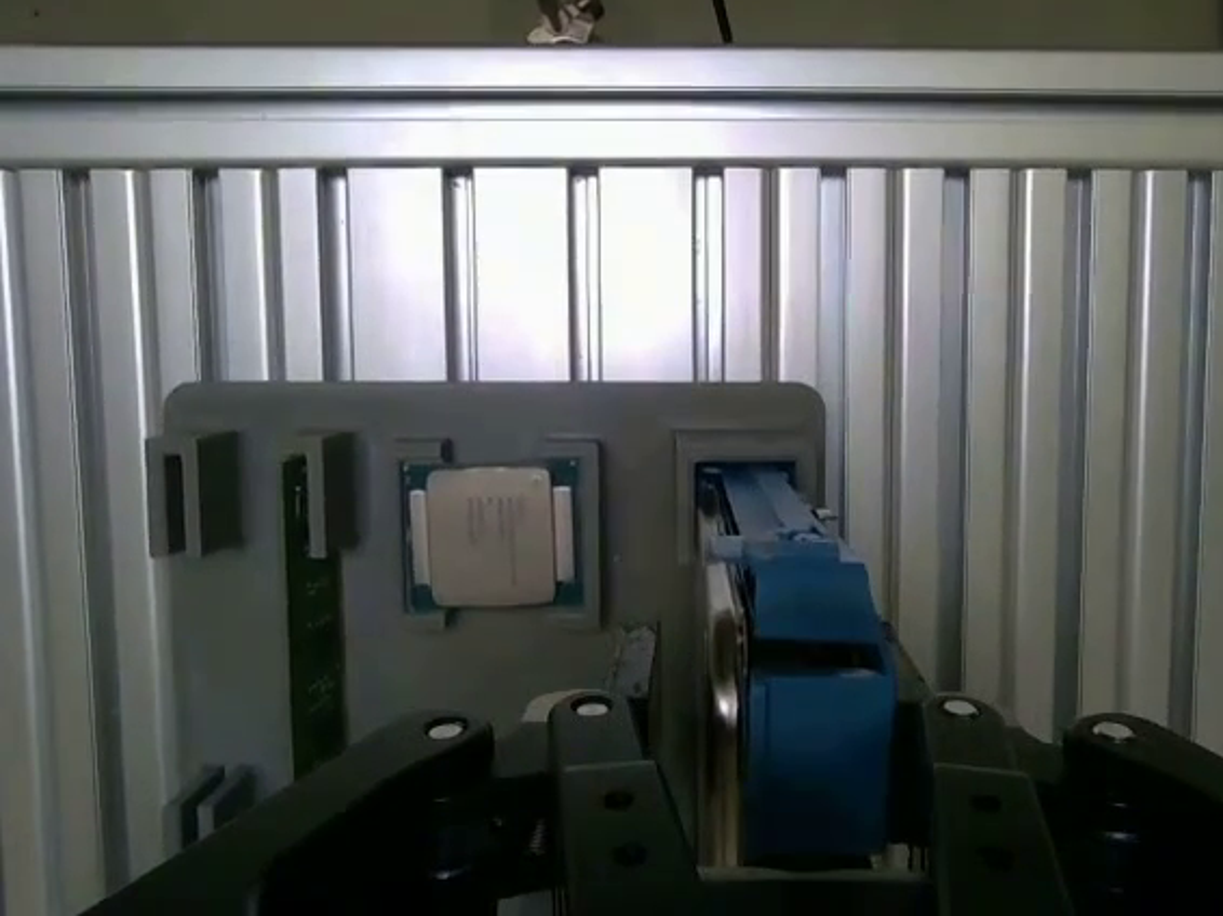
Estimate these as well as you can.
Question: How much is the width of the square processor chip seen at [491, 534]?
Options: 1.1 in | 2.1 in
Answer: 2.1 in

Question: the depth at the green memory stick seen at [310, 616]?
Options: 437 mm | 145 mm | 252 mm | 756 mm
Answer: 252 mm

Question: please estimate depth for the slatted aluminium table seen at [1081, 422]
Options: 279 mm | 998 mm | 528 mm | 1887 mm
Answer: 279 mm

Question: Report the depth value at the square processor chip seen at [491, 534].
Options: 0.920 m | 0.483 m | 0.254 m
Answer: 0.254 m

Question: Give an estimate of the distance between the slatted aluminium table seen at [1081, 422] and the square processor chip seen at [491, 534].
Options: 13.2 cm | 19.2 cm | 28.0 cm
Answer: 19.2 cm

